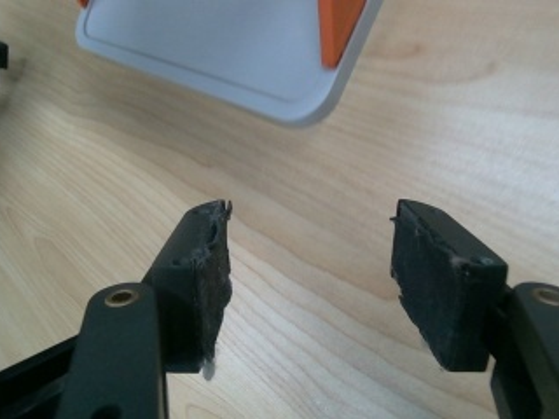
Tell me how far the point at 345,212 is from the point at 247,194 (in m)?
0.06

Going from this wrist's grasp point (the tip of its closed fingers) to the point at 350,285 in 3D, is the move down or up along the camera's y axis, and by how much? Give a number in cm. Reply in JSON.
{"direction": "down", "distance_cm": 2.9}

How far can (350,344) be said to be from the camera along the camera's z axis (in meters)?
0.17

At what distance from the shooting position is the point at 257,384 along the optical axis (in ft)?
0.64

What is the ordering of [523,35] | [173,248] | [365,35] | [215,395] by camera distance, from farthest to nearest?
1. [215,395]
2. [365,35]
3. [523,35]
4. [173,248]

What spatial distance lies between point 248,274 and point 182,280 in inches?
5.40

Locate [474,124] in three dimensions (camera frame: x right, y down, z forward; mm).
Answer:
(81, -35, 157)

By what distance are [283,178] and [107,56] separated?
176 millimetres

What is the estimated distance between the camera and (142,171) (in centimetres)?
25.9

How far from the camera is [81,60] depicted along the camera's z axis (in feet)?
1.03

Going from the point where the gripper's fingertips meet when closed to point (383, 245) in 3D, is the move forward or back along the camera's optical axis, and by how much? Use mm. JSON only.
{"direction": "forward", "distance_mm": 59}

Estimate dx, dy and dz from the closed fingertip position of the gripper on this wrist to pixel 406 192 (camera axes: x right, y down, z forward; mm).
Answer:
(47, -14, 56)

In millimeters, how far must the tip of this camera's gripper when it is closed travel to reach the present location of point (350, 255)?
72

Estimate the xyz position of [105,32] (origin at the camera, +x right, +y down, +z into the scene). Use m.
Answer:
(-0.132, -0.134, 0.286)

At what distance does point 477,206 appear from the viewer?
6.05 inches

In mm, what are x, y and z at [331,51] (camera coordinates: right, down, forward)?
(23, -71, 170)

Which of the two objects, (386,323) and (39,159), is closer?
(386,323)

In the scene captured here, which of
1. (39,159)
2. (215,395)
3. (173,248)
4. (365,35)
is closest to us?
(173,248)

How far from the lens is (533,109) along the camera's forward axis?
0.15m

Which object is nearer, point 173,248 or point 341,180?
point 173,248

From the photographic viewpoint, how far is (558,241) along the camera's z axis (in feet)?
0.45

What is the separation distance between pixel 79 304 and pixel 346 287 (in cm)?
20.9

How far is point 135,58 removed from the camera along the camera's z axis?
0.26 m

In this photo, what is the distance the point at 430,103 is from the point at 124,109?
0.695 ft

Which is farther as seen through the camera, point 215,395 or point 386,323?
point 215,395

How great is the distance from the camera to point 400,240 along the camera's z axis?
96 mm

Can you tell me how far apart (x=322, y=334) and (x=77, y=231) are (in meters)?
0.21
